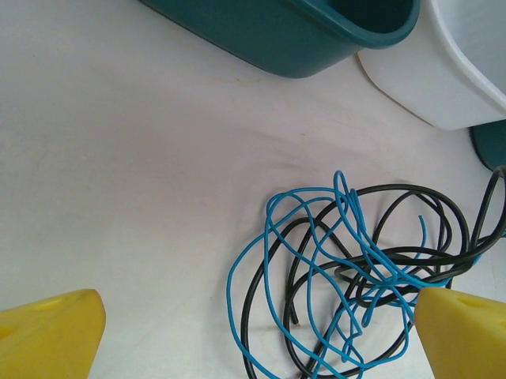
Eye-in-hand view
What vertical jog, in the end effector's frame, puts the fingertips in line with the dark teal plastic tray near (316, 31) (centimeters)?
It's 7.5cm up.
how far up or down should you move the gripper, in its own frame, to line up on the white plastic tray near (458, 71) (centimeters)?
Go 5.6cm up.
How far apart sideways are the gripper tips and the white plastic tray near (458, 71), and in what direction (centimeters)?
Best guess: 12.2cm right.
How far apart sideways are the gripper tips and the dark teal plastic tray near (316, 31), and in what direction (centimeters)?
Best guess: 2.5cm right.
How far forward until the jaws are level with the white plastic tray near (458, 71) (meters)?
Roughly 0.130m.
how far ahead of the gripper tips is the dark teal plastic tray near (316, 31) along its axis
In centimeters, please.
Around 8.0cm forward.
